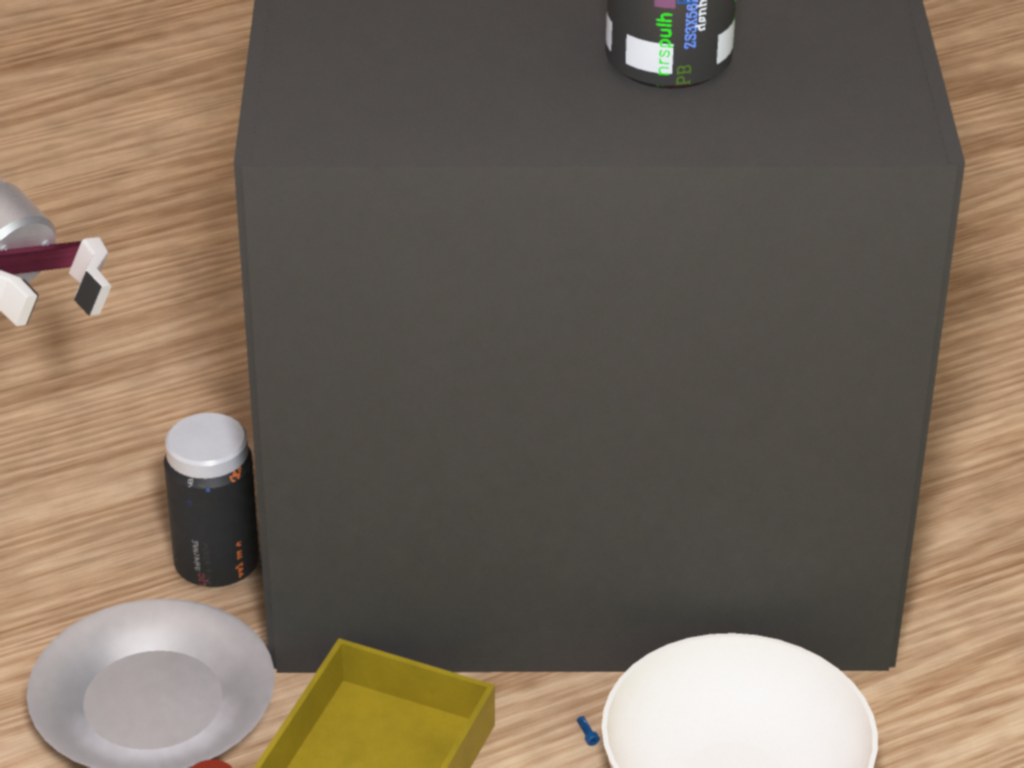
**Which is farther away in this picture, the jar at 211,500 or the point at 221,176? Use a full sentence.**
Between the point at 221,176 and the jar at 211,500, the one that lies farther from the camera is the point at 221,176.

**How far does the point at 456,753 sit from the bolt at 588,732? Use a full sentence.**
As the crow flies, the bolt at 588,732 to the point at 456,753 is 10 centimetres.

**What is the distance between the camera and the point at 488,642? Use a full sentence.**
The range from the camera to the point at 488,642 is 175 centimetres.

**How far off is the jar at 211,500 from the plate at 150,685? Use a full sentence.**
The 3D distance between the plate at 150,685 and the jar at 211,500 comes to 13 centimetres.

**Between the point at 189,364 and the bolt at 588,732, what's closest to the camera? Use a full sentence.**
Comparing how far the point at 189,364 and the bolt at 588,732 are from the camera, the nearer is the bolt at 588,732.

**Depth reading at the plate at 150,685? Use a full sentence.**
Relative to the camera, the plate at 150,685 sits at a depth of 175 centimetres.

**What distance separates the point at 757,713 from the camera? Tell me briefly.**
The depth of the point at 757,713 is 172 centimetres.

